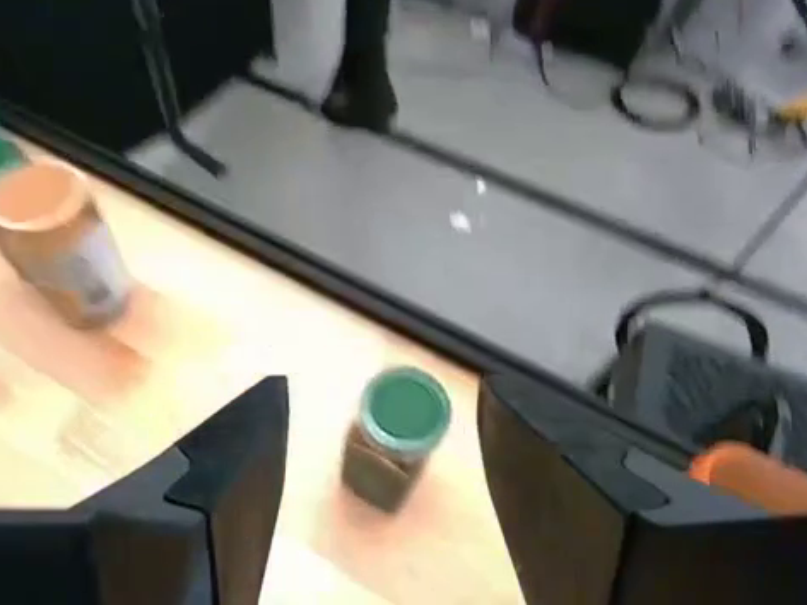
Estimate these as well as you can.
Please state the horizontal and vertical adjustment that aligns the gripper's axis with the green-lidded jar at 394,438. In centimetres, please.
right: 1.9, down: 9.5

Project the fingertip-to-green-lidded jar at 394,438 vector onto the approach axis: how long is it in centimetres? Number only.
12.3

